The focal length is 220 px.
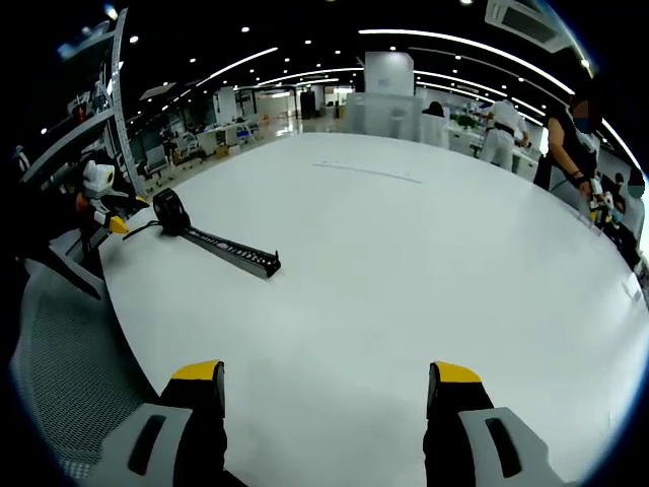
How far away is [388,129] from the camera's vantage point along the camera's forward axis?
3.303 ft

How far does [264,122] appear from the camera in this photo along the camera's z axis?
15.263ft

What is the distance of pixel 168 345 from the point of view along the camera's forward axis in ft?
0.569

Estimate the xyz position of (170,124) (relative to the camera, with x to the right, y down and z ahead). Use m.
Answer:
(-3.950, -3.407, 3.550)

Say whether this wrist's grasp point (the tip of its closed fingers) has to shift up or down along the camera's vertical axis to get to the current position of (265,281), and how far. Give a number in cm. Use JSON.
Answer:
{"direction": "up", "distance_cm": 3.5}

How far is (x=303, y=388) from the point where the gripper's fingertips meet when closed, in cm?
5.5

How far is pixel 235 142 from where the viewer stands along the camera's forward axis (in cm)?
396.1

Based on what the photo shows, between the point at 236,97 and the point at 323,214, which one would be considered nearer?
the point at 323,214

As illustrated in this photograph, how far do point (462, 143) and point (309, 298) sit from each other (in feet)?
8.764

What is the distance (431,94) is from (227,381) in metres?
6.481

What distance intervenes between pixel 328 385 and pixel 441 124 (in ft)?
7.385

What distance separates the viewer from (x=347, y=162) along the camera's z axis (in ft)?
1.842

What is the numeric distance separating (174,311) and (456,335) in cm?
31.5

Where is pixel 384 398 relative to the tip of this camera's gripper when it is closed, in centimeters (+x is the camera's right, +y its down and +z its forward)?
(4.2, 4.9, 1.6)

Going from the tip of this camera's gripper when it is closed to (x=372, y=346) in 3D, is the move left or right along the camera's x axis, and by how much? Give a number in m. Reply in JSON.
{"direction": "right", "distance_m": 0.037}

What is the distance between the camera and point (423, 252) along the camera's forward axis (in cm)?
26.8

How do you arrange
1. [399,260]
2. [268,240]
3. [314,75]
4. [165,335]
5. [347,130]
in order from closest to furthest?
1. [165,335]
2. [399,260]
3. [268,240]
4. [347,130]
5. [314,75]

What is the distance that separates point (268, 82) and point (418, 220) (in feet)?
22.343

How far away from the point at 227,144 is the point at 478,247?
4.865 m

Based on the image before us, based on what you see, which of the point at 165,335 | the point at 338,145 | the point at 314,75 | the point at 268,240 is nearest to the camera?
the point at 165,335

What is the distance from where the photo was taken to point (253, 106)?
460.9cm

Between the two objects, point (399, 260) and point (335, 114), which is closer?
point (399, 260)

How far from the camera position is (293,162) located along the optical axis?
579 millimetres

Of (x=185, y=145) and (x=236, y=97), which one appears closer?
(x=185, y=145)

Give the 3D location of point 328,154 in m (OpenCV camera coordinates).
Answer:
(0.003, -0.333, 0.632)

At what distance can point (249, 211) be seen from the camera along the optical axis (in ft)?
1.211

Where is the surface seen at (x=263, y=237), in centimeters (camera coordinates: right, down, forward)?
(-9.3, -3.1, 30.4)
